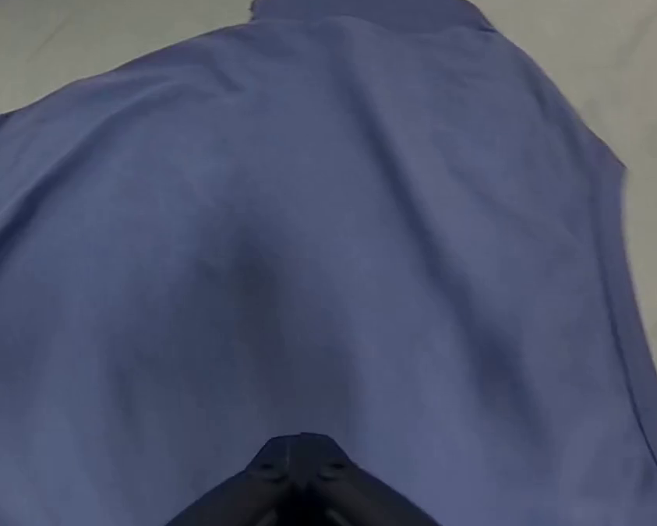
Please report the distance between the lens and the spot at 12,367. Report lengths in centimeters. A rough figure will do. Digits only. 20
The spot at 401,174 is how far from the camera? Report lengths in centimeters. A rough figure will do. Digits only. 22
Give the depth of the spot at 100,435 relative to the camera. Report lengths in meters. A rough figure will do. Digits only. 0.17
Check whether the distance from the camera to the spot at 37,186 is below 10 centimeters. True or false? False
